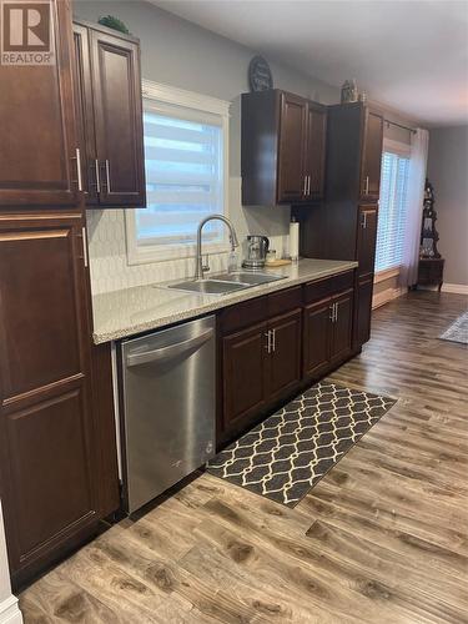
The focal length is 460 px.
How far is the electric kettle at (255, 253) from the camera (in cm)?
365.4
